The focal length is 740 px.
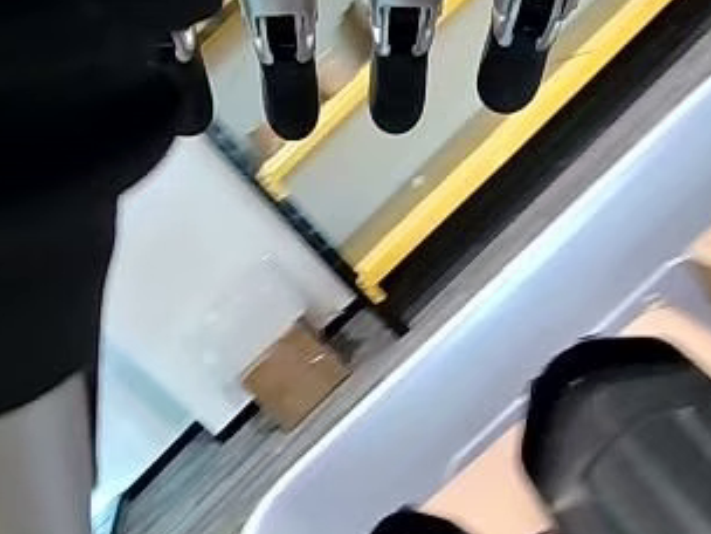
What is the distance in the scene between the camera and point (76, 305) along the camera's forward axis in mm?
66

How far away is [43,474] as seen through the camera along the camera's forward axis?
73mm

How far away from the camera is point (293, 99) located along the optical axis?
19.7 centimetres

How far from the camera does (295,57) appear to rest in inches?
6.99

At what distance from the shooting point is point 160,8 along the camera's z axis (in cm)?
5.9

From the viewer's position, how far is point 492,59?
0.185m
